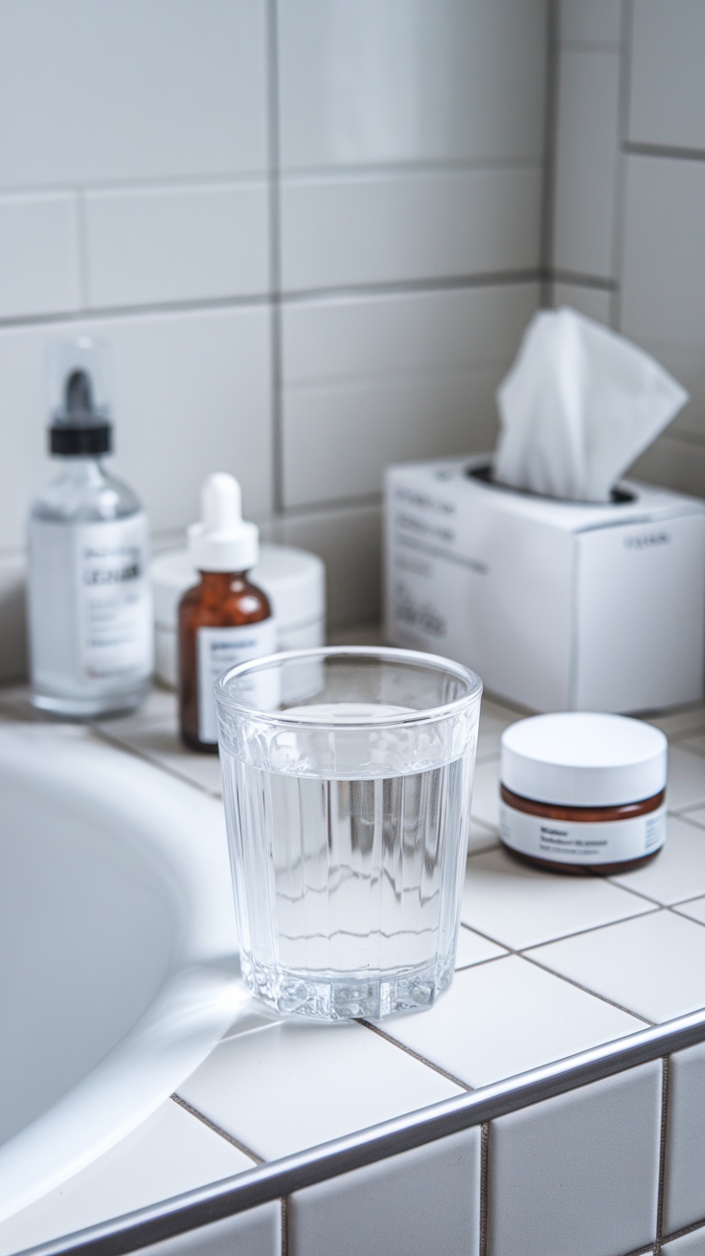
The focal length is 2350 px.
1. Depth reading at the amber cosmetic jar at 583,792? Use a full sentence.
The estimated depth of the amber cosmetic jar at 583,792 from the camera is 74.5 centimeters.
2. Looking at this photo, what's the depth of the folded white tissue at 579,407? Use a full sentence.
Judging by eye, the folded white tissue at 579,407 is 89.6 centimeters from the camera.
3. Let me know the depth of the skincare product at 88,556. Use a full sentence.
The z-distance from the camera to the skincare product at 88,556 is 85.5 centimeters.
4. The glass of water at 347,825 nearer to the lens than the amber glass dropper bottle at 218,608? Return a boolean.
true
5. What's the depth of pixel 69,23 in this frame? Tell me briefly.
The camera is separated from pixel 69,23 by 86.9 centimeters.
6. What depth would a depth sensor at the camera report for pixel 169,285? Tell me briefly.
The camera sees pixel 169,285 at a depth of 91.9 centimeters.
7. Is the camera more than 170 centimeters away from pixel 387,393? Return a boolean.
false
